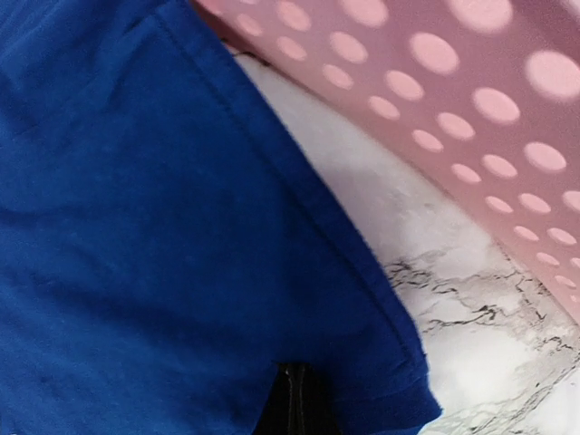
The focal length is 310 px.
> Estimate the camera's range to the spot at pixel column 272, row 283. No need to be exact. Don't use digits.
Nine centimetres.
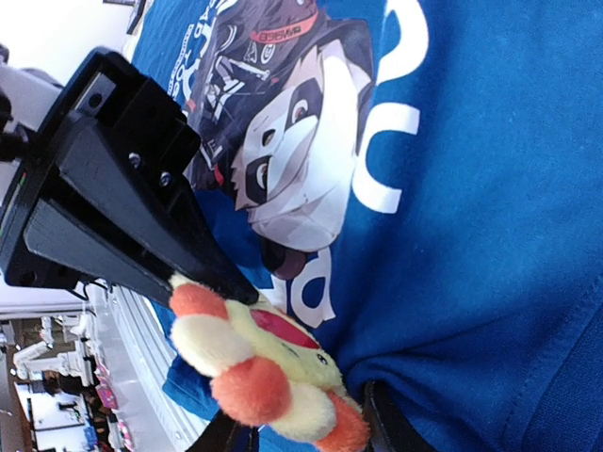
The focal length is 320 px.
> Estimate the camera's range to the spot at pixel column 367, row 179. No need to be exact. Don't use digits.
Nine centimetres.
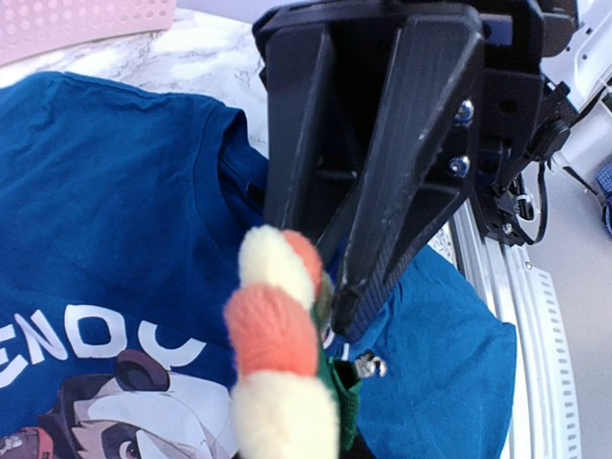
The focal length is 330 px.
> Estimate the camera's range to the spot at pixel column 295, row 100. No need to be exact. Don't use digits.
Eight centimetres.
